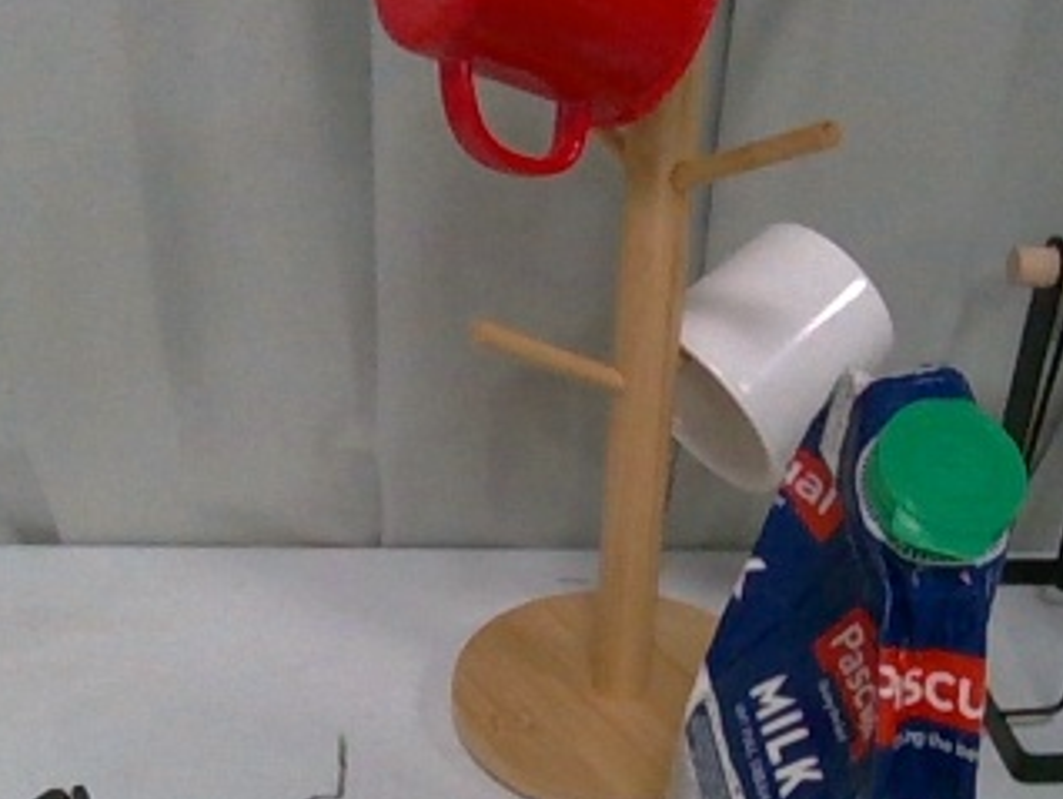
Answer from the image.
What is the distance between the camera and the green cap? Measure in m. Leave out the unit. 0.257
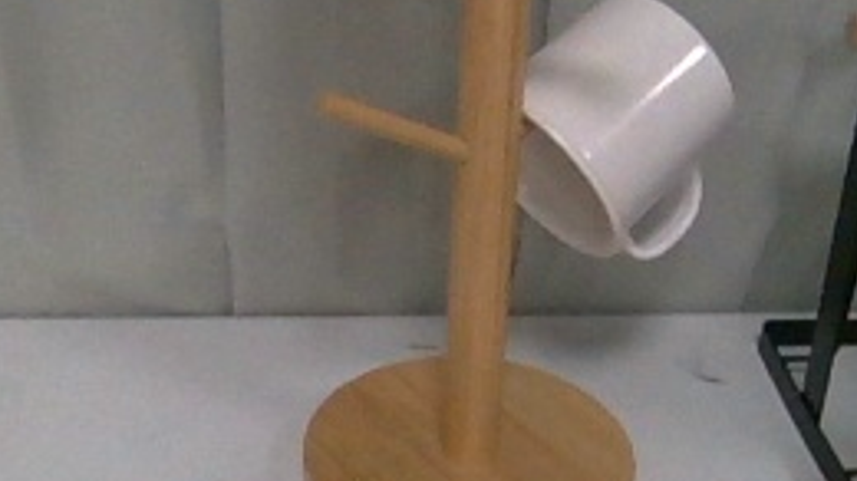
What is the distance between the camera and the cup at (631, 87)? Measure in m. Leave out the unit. 0.436
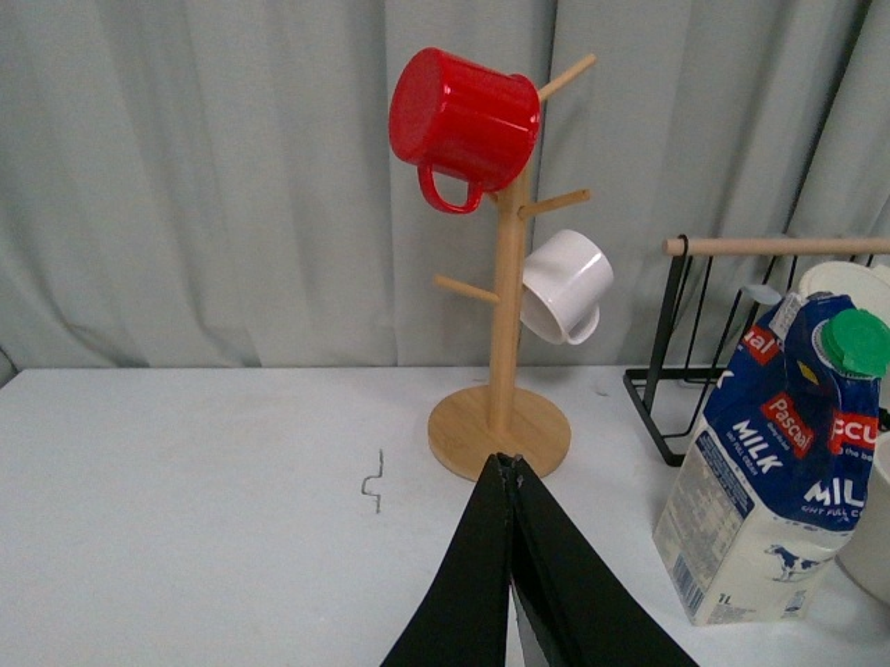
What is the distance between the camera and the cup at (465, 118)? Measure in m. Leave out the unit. 0.306
